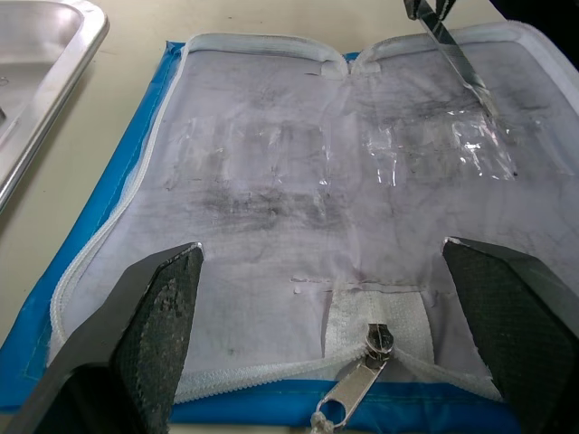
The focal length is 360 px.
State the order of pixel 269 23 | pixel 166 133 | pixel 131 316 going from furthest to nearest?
pixel 269 23
pixel 166 133
pixel 131 316

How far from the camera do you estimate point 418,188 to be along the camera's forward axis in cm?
12.0

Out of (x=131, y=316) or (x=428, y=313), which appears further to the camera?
(x=428, y=313)

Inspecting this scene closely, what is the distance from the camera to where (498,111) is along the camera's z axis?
0.144m

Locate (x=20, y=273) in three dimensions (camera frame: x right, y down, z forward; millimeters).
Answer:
(-82, 17, 107)

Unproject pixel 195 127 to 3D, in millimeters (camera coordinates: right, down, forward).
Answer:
(-38, -35, 142)

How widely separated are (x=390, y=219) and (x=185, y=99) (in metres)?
0.102

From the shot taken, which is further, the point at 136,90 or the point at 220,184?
the point at 136,90

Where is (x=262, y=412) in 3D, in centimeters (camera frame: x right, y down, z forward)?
(-0.6, 4.5, 8.1)

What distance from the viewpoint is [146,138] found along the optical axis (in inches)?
5.49

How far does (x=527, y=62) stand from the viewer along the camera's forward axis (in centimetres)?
16.7

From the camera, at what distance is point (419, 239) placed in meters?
0.107

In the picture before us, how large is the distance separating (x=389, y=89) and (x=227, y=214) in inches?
3.75

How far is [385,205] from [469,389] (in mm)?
56

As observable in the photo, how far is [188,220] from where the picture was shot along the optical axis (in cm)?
11.3

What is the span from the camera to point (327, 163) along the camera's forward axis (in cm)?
12.8

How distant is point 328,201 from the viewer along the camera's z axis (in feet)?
0.385

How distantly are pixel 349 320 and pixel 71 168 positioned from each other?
0.386 ft

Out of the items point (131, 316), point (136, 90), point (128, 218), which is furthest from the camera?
point (136, 90)

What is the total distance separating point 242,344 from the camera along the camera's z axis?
0.088 metres

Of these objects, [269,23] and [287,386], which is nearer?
[287,386]

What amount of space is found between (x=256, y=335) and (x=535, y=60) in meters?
0.180

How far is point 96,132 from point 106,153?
16 millimetres
